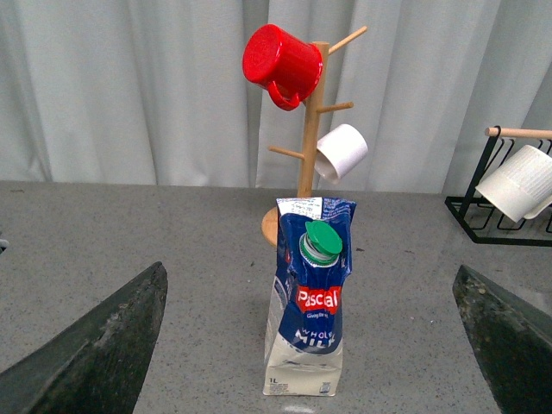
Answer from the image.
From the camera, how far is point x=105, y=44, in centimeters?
Approx. 54.3 cm
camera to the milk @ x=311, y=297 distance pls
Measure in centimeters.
Approx. 25.1 cm
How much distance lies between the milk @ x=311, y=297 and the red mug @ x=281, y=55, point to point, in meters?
Approx. 0.263 m
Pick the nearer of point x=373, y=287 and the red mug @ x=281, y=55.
The red mug @ x=281, y=55
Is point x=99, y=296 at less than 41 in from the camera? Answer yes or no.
Yes
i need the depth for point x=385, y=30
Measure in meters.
Approx. 0.539 m
